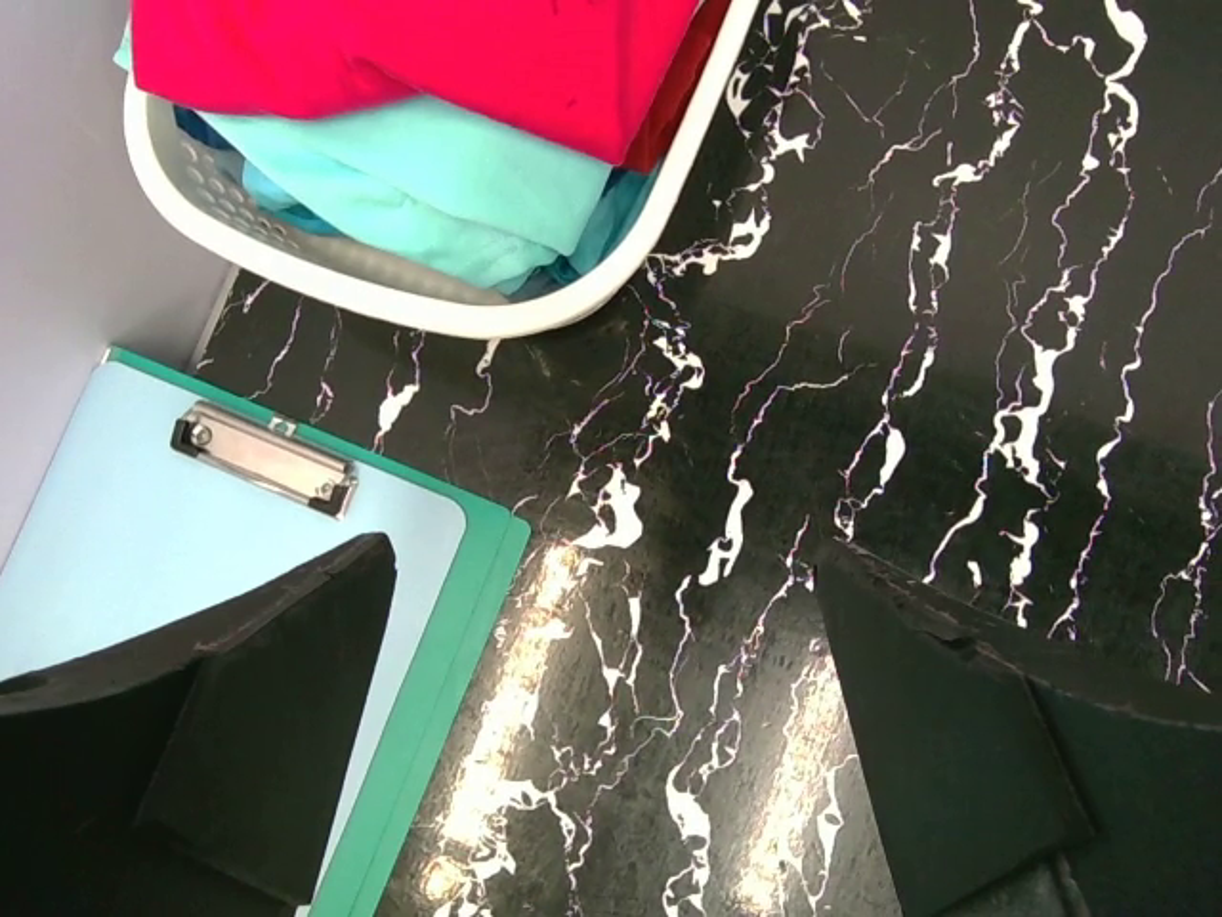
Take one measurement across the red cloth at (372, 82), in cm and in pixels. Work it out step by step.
Physical size ≈ 19.3 cm
Edge pixels: (136, 82), (661, 82)
Apparent size = 661 - 136 = 525 px
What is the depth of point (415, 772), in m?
0.35
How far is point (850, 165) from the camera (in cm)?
36.0
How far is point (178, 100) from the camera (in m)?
0.27
